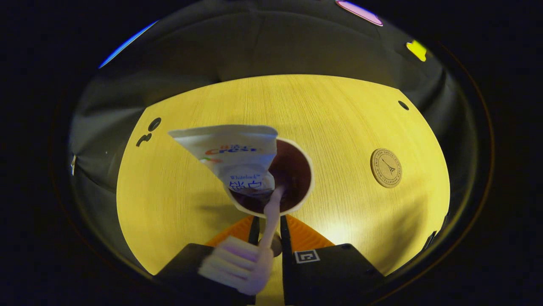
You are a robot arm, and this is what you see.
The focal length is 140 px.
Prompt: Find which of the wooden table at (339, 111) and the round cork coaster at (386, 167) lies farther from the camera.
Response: wooden table

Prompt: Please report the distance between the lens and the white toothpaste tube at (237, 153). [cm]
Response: 6.5

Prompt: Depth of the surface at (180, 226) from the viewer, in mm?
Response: 172

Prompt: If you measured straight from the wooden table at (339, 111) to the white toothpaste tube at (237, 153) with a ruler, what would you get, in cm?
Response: 28.4

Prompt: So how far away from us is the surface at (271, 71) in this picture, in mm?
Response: 303

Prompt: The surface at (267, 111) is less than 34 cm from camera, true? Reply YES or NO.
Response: YES

